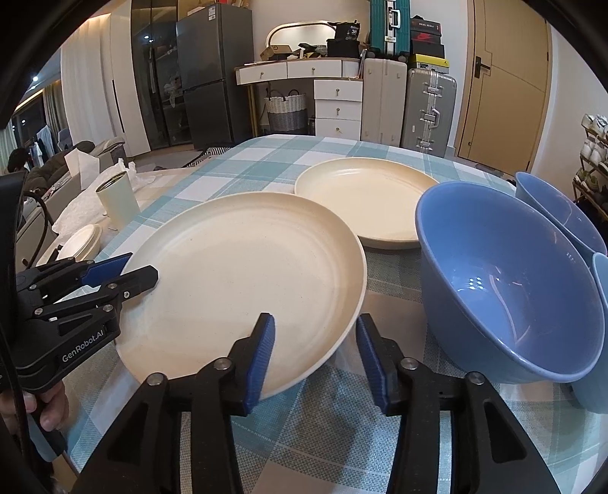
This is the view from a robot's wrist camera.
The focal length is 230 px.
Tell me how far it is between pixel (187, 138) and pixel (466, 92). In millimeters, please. Around 3051 millimeters.
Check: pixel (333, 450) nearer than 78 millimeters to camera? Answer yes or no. No
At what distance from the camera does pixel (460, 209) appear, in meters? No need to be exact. I'd say 0.17 meters.
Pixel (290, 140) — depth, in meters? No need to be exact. It's roughly 0.52 meters from the lens.
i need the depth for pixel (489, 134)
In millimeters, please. Somewhere near 1622 millimeters.
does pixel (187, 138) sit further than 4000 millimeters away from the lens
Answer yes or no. No
